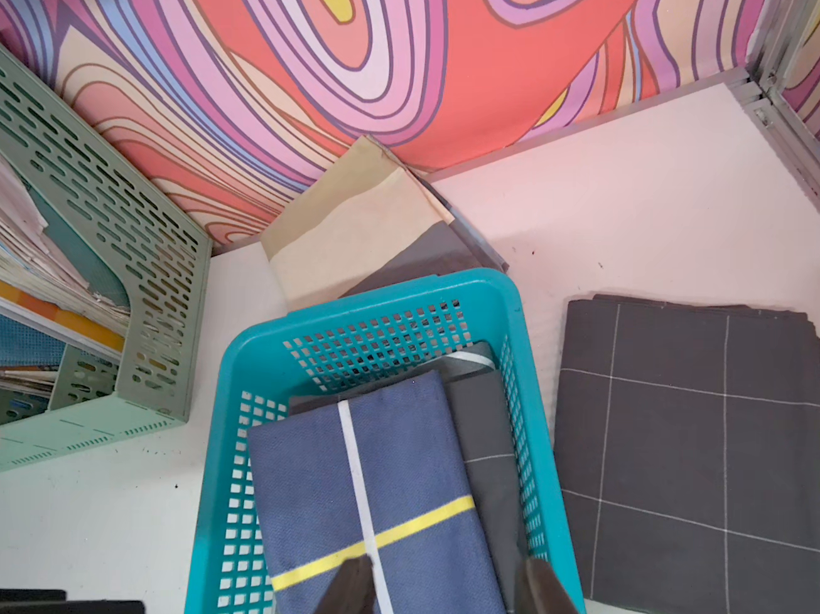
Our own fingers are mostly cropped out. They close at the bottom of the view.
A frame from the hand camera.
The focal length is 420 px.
end effector to the cloth at (692, 405) axial - 241 millimeters
lateral gap from the jaws to the cloth at (692, 405) - right: 203 millimeters
